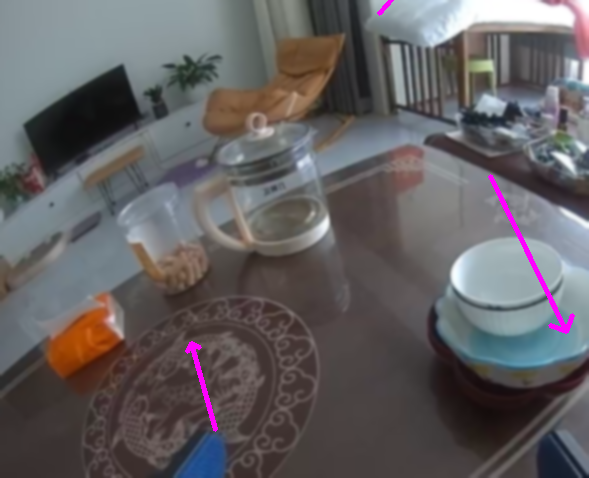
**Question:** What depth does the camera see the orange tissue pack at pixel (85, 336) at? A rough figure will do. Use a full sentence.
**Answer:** From the lens, the orange tissue pack at pixel (85, 336) is about 553 millimeters away.

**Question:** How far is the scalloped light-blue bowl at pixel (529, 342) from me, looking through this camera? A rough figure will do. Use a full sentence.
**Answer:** The scalloped light-blue bowl at pixel (529, 342) is at a depth of 301 millimeters.

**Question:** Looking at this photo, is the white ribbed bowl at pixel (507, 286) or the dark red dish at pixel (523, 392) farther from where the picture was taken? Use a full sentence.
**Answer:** Looking at the white ribbed bowl at pixel (507, 286) and the dark red dish at pixel (523, 392), the one further back is the white ribbed bowl.

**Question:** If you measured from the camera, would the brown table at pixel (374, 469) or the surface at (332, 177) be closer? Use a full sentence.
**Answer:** The brown table at pixel (374, 469) and the surface at (332, 177) differ in depth, and the closer of them is the brown table at pixel (374, 469).

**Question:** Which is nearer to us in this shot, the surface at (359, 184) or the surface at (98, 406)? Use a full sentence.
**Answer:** In this photo, of the surface at (359, 184) and the surface at (98, 406), the one closer to the camera is the surface at (98, 406).

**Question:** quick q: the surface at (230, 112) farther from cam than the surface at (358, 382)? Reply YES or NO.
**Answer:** YES

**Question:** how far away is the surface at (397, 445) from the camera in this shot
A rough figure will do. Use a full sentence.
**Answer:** The distance from the camera to the surface at (397, 445) is 322 millimeters.

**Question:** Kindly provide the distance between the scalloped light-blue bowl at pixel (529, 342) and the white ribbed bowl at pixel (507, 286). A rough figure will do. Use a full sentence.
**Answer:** The distance separating the scalloped light-blue bowl at pixel (529, 342) and the white ribbed bowl at pixel (507, 286) is roughly 60 millimeters.

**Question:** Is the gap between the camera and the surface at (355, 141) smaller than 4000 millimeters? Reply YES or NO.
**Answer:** YES

